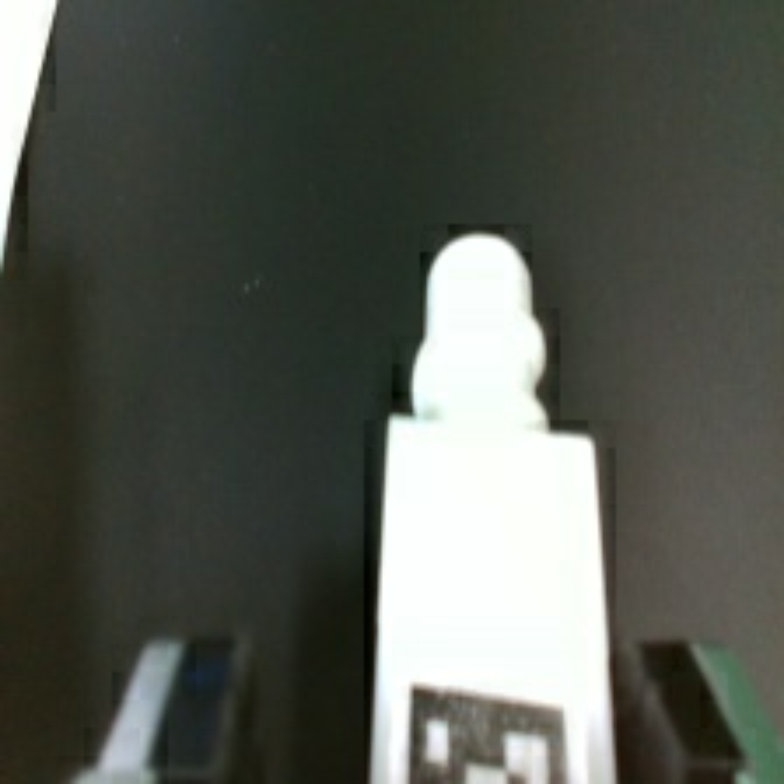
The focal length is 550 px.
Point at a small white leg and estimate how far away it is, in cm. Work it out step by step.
Pixel: (484, 561)
Opposite edges: (383, 509), (600, 509)
Span in the image = 600 - 383 = 217 px
True span ≈ 3.0 cm
Distance = focal length * true span / span in the image = 550 * 3.0 / 217 = 7.6 cm
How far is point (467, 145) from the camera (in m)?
0.139
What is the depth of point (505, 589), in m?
0.072
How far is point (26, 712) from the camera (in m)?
0.100
